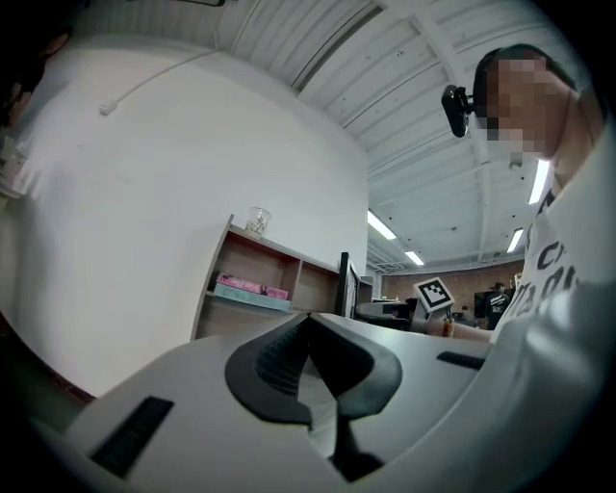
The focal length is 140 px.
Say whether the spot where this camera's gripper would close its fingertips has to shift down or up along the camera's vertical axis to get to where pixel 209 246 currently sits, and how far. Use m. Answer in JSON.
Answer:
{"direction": "up", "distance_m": 0.043}

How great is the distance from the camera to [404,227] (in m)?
2.993

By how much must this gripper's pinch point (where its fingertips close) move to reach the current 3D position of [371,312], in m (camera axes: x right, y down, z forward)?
(0.119, 0.083, 0.151)

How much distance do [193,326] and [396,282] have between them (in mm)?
6324

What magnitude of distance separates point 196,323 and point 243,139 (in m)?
0.875

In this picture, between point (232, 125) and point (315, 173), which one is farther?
point (315, 173)

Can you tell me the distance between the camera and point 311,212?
85.7cm

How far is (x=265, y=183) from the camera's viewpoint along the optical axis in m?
0.706

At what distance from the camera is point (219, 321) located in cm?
48.1

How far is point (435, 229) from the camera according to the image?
8.913ft

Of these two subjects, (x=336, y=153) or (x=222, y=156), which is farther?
(x=336, y=153)

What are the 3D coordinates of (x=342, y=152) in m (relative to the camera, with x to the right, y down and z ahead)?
(0.329, -0.870, 1.224)

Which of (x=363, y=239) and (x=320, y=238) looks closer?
(x=320, y=238)

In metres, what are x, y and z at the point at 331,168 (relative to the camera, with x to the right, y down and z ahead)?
(0.192, -0.607, 1.067)

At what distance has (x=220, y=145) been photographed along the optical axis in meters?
0.583

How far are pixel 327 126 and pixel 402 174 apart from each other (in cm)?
135.9

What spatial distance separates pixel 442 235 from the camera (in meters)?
2.831

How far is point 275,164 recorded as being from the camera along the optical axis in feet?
2.502

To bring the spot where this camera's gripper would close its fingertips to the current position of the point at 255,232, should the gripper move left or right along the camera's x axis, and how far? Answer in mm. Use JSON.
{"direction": "left", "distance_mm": 202}

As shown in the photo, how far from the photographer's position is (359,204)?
1204 mm

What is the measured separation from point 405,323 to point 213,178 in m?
0.818

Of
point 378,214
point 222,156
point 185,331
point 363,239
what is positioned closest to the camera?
point 185,331

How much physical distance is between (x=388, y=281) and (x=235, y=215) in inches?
246.93

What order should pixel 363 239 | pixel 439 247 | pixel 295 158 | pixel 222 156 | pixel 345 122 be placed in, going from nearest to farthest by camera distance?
pixel 222 156
pixel 295 158
pixel 363 239
pixel 345 122
pixel 439 247

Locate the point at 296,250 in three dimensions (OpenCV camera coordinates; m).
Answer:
(-0.055, 0.034, 0.753)

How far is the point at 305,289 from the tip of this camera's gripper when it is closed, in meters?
0.652

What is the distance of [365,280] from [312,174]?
800mm
